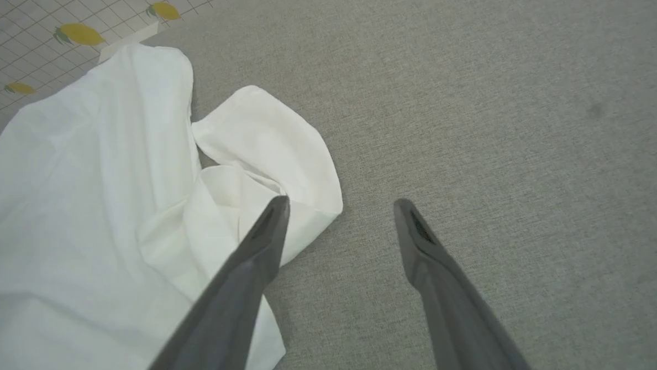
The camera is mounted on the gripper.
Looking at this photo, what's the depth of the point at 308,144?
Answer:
about 20.6 centimetres
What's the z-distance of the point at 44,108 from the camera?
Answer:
about 35.6 centimetres
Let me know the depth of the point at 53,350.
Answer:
about 21.9 centimetres
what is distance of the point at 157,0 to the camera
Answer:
about 74.3 centimetres
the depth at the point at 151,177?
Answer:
about 24.0 centimetres
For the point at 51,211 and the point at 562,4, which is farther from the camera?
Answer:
the point at 51,211
